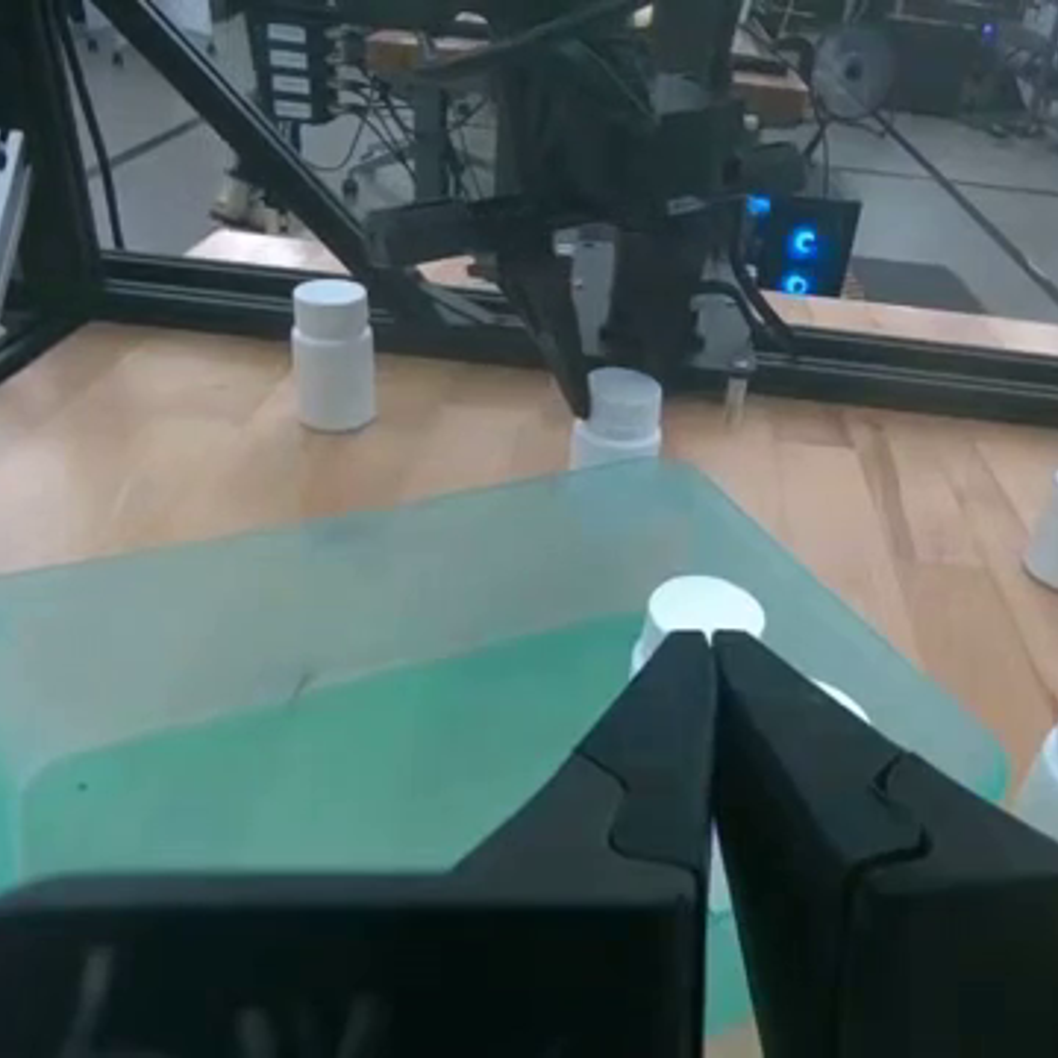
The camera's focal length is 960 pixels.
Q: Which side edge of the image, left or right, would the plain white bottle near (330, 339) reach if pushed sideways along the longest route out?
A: Right
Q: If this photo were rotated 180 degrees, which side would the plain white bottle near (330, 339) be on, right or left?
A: Right
